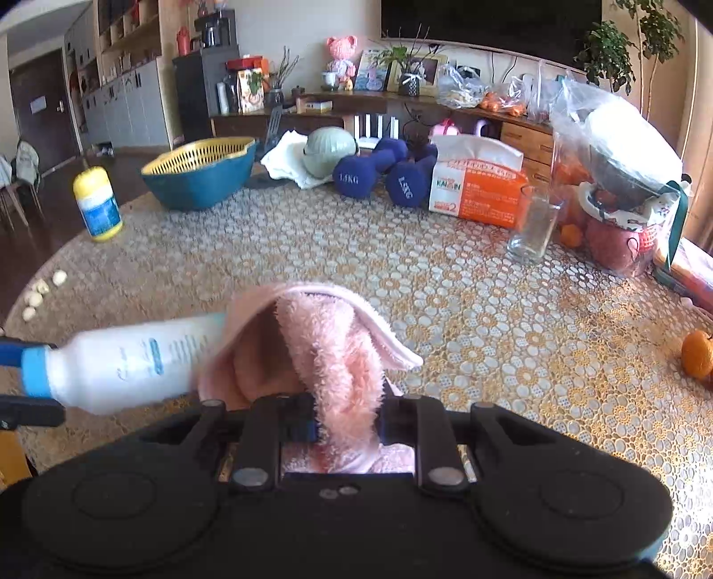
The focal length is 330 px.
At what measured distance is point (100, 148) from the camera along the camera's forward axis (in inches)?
128.28

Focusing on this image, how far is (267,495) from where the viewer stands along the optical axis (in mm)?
51

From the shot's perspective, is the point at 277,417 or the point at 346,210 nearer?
the point at 277,417

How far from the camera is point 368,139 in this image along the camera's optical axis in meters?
1.765

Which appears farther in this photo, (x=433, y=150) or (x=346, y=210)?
(x=433, y=150)

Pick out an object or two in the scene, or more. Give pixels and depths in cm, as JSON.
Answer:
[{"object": "yellow-capped bottle", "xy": [96, 203], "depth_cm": 37.0}, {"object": "towel", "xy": [343, 351], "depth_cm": 10.9}]

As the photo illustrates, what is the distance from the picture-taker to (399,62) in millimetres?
1469

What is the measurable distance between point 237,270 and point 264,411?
280 mm

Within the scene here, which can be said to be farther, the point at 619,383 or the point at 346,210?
the point at 346,210

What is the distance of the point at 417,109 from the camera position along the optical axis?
169.1 centimetres

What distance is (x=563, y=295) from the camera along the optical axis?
0.303m

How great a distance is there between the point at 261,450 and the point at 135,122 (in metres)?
3.892

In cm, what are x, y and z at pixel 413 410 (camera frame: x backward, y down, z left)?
(-9.3, 3.1, -1.9)

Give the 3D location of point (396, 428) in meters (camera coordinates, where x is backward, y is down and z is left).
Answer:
(-0.097, 0.039, -0.014)

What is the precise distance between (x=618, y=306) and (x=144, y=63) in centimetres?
370.5

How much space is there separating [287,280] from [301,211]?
154 millimetres

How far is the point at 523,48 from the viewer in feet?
3.657

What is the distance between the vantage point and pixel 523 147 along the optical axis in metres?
1.236
